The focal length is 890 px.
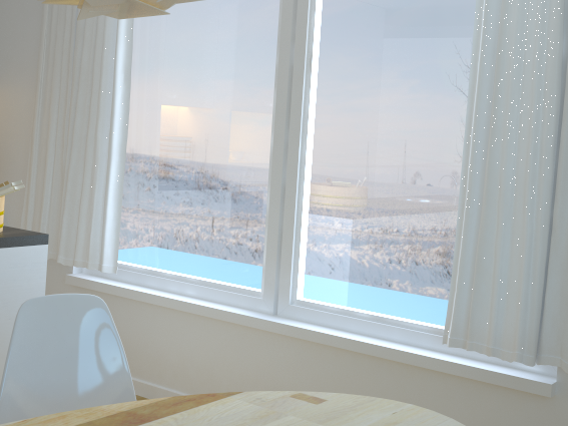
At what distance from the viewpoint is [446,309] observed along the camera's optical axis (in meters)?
3.72

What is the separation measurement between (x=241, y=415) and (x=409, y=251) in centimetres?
178

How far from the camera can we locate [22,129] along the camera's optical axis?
17.1 ft

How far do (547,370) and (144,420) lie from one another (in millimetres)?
1896

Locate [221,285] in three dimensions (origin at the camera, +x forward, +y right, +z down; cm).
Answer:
(443, -31, 35)

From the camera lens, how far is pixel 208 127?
4.46 m

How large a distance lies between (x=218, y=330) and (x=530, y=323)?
163cm

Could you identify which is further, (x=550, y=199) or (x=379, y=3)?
(x=379, y=3)

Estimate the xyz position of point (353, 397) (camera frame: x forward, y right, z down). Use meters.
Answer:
(2.38, 0.18, 0.48)

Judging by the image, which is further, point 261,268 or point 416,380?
point 261,268

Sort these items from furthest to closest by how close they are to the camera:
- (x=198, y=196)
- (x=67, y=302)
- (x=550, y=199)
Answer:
(x=198, y=196) → (x=550, y=199) → (x=67, y=302)

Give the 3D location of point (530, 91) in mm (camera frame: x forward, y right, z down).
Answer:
(3274, 919, -452)

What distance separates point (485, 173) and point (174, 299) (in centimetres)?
178

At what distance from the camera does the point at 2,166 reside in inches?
210

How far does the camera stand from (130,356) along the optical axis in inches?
185

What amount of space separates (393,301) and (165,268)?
4.45ft

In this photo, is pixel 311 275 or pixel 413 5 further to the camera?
pixel 311 275

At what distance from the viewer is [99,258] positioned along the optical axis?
4.72 m

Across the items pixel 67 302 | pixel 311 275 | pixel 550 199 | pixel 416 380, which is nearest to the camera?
pixel 67 302

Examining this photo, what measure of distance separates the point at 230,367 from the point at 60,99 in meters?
1.77

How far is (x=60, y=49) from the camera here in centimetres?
488

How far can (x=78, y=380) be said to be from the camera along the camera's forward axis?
2608 millimetres

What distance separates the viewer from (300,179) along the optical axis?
4.12m
